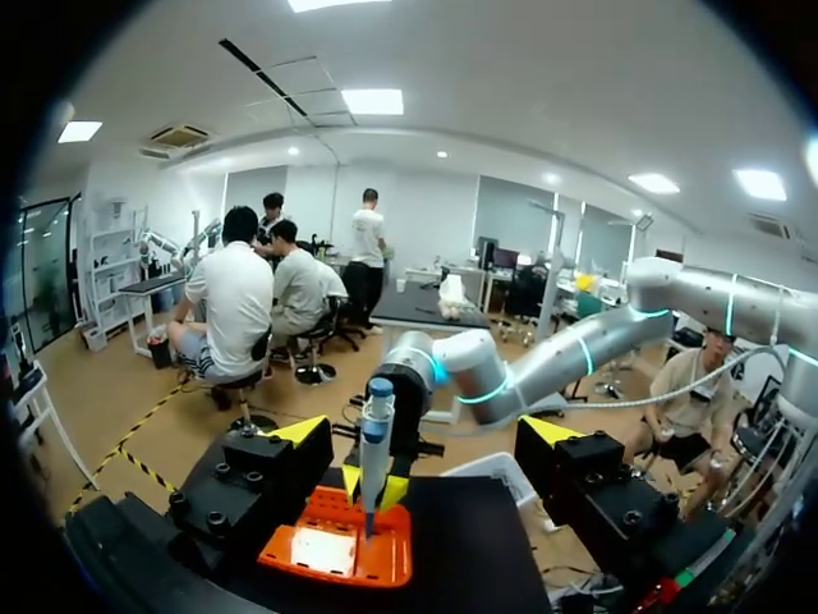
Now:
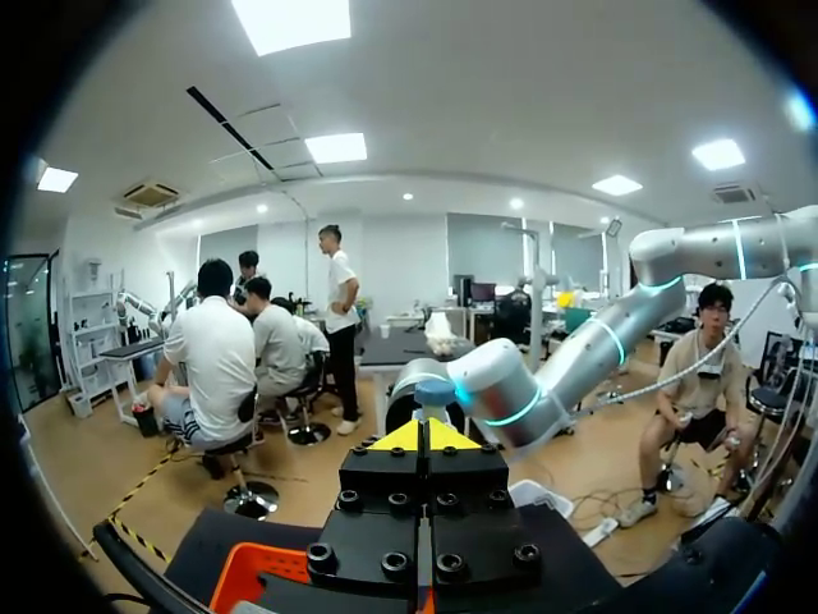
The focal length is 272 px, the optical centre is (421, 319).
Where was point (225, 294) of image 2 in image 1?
[249, 239]
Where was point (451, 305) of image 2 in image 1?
[472, 266]
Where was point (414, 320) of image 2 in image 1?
[432, 276]
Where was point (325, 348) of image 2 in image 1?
[341, 293]
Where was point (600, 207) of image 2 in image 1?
[634, 199]
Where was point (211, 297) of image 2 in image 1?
[235, 242]
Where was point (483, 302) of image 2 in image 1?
[504, 268]
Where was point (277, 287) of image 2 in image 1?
[302, 228]
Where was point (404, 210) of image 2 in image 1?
[437, 166]
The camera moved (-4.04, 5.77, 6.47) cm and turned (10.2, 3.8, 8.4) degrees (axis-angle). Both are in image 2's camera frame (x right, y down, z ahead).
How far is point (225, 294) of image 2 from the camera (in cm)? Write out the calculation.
Match in image 1: (249, 239)
Lens distortion: too large to triangulate
Depth by eye ≈ 110.6 cm
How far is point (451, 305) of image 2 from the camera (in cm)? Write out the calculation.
Match in image 1: (472, 266)
Lens distortion: small
Corrected for the turn = (472, 266) rotated by (-10.2, -3.8, -8.4) degrees = (448, 310)
Parallax in y = 310 - 305 = 5 px, too small to triangulate
Depth by eye ≈ 509.2 cm
